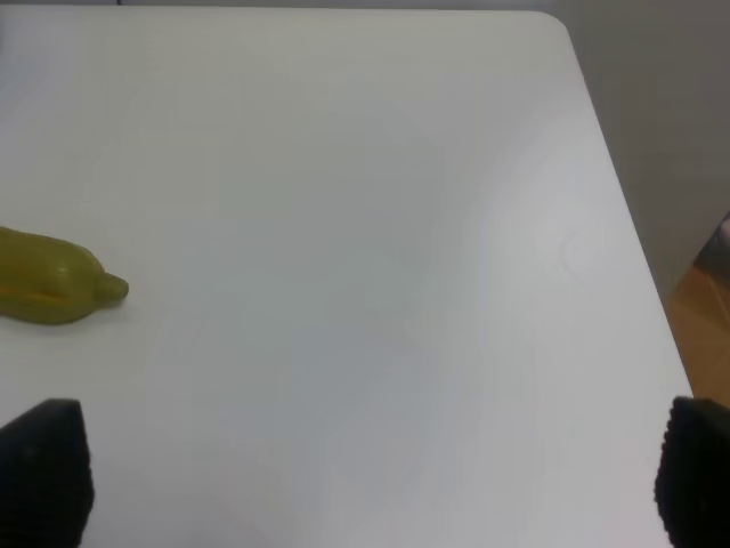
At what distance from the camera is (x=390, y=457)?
0.393 metres

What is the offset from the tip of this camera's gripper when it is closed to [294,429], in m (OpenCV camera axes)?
(-0.044, 0.060, 0.282)

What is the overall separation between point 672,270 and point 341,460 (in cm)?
82.8

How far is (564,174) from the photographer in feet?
1.772

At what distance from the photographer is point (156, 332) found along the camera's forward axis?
0.443m

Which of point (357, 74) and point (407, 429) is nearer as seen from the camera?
point (407, 429)

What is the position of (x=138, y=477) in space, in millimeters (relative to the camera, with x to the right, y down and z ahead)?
(-125, 111, 384)

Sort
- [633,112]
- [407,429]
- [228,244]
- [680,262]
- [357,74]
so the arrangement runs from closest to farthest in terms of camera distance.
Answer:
[407,429] < [228,244] < [357,74] < [633,112] < [680,262]

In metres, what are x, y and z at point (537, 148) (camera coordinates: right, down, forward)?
(0.136, -0.101, 0.557)

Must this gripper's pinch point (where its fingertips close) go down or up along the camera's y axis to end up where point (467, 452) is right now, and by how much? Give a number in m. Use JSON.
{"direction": "down", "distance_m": 0.071}

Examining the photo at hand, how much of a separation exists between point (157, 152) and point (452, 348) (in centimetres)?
28.3

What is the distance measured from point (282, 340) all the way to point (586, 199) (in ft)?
0.832

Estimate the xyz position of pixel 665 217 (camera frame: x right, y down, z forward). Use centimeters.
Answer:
(40.9, -7.9, 96.3)

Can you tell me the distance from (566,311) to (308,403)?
180 millimetres

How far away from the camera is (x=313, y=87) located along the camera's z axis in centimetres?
60.4

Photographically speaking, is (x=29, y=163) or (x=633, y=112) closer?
(x=29, y=163)

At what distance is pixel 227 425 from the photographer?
404 millimetres

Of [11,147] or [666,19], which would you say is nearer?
[11,147]

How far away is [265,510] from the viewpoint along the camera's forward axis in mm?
373

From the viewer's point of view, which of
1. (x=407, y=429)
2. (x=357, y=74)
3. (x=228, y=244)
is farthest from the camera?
(x=357, y=74)

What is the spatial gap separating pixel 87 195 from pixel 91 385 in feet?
0.542

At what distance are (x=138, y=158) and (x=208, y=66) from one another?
0.126 meters

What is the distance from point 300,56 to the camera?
63.1 centimetres

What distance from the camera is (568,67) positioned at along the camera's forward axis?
62.5cm

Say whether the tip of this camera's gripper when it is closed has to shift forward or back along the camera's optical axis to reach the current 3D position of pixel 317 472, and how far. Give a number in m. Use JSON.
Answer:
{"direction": "forward", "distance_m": 0.267}

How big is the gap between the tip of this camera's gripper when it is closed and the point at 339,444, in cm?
28.6

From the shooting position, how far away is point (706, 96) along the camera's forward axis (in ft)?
2.582
